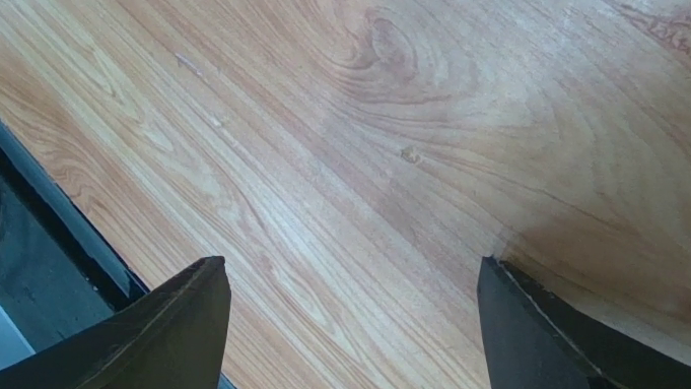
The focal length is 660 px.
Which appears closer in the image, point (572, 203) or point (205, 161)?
point (572, 203)

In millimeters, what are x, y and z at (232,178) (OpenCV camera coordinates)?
(-36, -5, 209)

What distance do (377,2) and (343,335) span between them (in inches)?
4.00

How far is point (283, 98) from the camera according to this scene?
0.589ft

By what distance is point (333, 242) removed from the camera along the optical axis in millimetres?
187

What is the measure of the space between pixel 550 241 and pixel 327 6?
0.246 ft

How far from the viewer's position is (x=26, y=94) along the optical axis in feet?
0.964

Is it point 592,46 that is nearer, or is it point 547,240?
point 592,46

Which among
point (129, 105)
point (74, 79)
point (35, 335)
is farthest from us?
point (35, 335)

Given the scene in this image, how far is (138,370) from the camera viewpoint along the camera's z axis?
8.9 cm

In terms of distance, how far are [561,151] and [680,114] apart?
2.4cm

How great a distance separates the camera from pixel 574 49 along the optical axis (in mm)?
120

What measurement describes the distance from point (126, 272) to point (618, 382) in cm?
25.9

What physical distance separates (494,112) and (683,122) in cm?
3.7

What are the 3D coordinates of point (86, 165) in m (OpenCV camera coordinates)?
(-0.109, -0.012, 0.278)

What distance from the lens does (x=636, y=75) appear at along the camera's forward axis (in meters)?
0.114

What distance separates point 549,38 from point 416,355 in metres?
0.096

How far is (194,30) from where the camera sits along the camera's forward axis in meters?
0.195

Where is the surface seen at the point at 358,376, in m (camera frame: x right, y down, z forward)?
(0.004, 0.056, 0.203)

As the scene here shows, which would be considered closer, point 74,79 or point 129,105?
point 129,105

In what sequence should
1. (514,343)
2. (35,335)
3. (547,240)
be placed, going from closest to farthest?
(514,343) < (547,240) < (35,335)

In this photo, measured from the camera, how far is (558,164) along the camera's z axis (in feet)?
0.429

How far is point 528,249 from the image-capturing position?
0.143m
